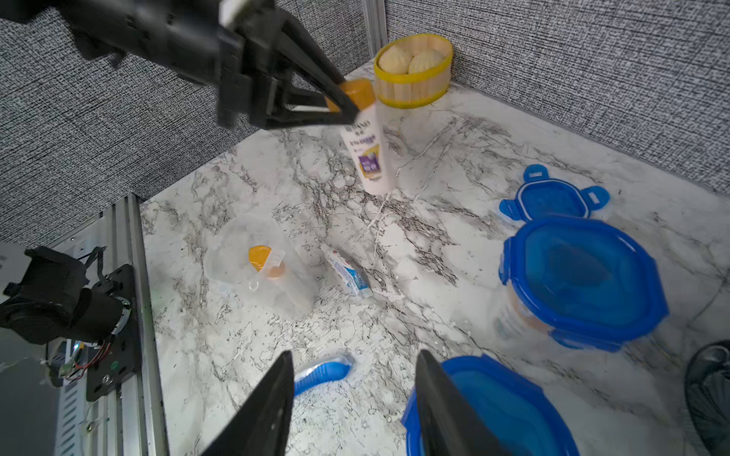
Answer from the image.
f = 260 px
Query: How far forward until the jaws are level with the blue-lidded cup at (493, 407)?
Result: Close to 0.026 metres.
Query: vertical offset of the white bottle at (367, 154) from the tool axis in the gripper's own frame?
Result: Go 0.034 metres up.
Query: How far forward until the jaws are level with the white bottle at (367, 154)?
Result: Close to 0.176 metres.
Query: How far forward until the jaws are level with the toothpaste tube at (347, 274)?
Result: Close to 0.229 metres.
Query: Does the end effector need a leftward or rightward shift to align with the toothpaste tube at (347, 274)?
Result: It's left for the toothpaste tube at (347, 274).
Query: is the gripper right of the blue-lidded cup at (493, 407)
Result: Nope
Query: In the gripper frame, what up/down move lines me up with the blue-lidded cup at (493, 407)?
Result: It's 0.070 metres down in the gripper's frame.
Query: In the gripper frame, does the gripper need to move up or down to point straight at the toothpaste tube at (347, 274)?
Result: Go down.
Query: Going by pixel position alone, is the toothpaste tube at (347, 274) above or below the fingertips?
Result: In the 2D image, the toothpaste tube at (347, 274) is above the fingertips.
